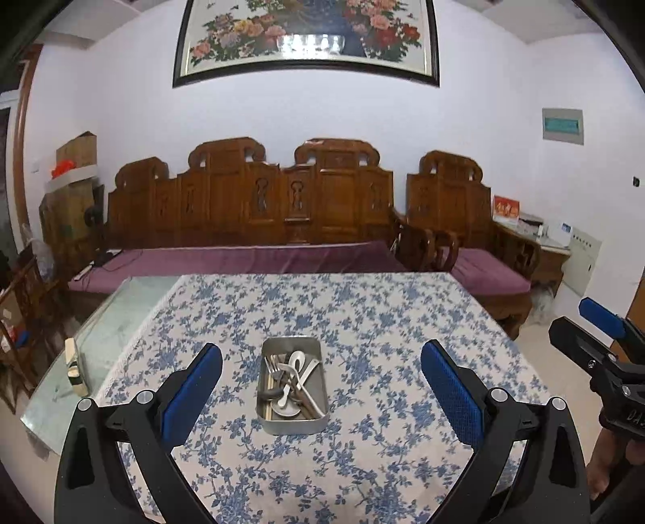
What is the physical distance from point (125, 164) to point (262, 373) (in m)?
1.92

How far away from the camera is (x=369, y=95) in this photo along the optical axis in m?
1.25

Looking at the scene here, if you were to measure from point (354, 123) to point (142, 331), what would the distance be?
4.993 ft

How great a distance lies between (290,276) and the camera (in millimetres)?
889

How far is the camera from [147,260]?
4.092ft

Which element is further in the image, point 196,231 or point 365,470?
point 196,231

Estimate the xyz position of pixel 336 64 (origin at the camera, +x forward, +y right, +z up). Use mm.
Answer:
(1142, 88, 1317)

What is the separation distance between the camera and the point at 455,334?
1.985 ft

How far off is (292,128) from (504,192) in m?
1.62

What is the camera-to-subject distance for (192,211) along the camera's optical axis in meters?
1.43

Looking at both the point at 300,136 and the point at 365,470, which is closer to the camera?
the point at 365,470

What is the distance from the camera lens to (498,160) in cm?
137.9

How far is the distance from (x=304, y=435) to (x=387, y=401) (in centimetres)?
17.5

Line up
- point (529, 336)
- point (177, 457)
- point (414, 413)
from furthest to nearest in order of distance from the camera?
point (529, 336), point (414, 413), point (177, 457)

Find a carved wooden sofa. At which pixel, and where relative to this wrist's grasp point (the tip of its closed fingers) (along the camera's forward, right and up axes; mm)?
[290,210], offset (1330, -189, 423)

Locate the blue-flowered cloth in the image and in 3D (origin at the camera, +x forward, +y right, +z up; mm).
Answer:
(363,323), at (657, 112, -132)

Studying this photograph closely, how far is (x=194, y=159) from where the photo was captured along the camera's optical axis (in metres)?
1.34

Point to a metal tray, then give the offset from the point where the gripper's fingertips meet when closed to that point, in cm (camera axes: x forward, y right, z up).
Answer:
(293, 423), offset (21.4, -4.5, -20.5)

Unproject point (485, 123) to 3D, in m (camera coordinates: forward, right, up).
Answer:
(1.276, 1.203, 1.115)

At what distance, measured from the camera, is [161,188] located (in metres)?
1.37

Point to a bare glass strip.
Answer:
[81, 363]
